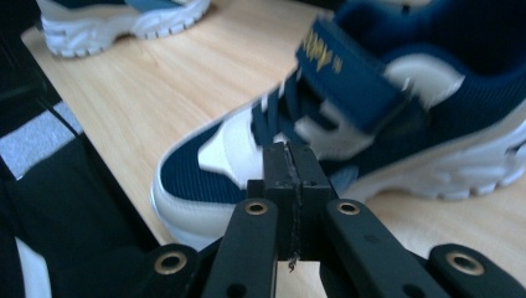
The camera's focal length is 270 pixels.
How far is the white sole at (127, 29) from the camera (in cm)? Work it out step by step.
True size ~ 18.6 cm
Endpoints: (44, 38), (194, 22)
Apparent size = sqrt((194 - 44)**2 + (38 - 22)**2) = 151 px
Distance from the camera = focal length * true size / apparent size = 270 * 18.6 / 151 = 33.3 cm
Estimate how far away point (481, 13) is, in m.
0.112
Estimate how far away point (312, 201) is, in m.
0.074
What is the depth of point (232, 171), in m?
0.131
